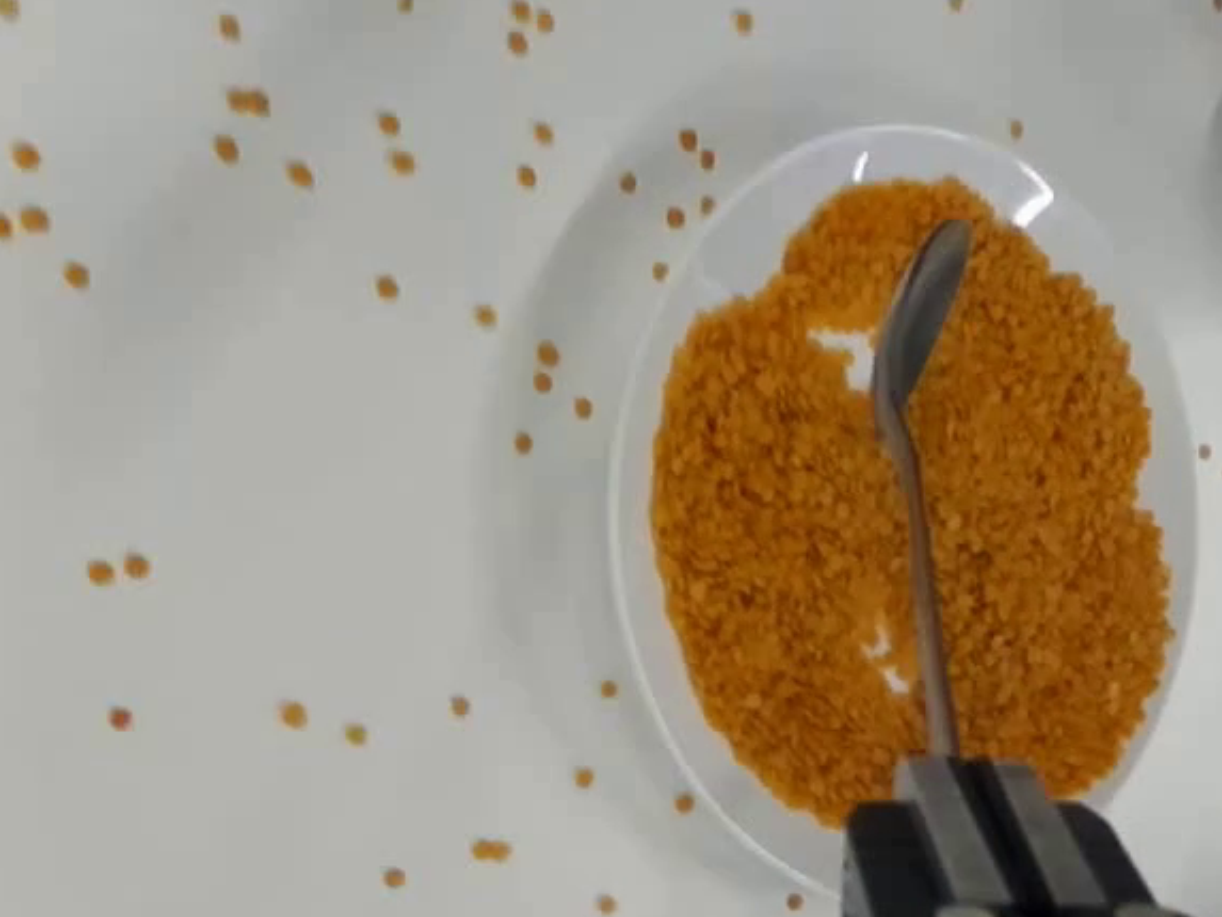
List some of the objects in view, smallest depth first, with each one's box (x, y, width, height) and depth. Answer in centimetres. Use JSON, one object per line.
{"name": "white plate", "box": [610, 124, 586, 772], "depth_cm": 32.4}
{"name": "orange lentil", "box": [650, 181, 519, 644], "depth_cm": 33.6}

